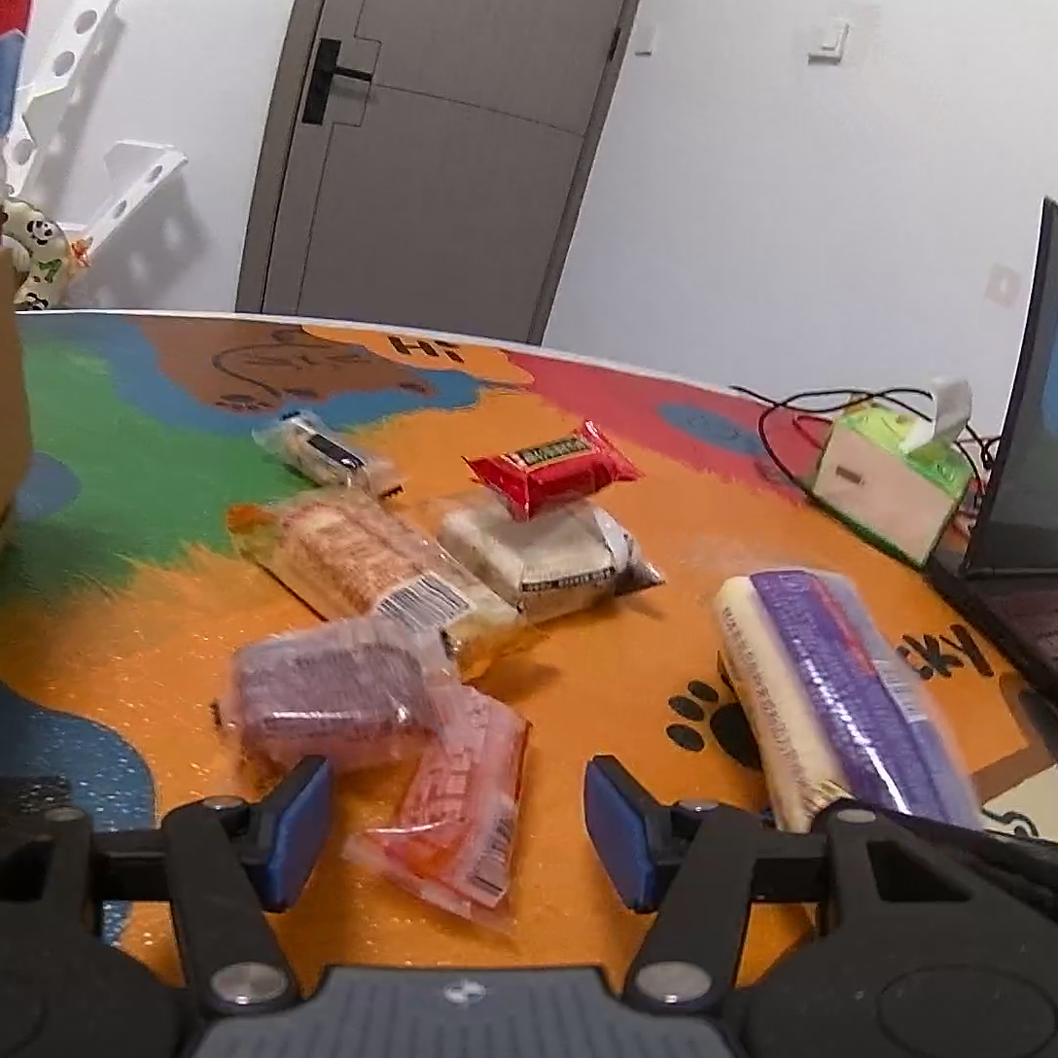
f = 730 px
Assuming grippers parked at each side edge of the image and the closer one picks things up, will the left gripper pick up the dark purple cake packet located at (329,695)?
yes

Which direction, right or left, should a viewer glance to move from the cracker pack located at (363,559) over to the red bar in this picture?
right

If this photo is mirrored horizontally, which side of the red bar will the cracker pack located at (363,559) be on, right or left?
right

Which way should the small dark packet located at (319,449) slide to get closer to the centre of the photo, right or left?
right

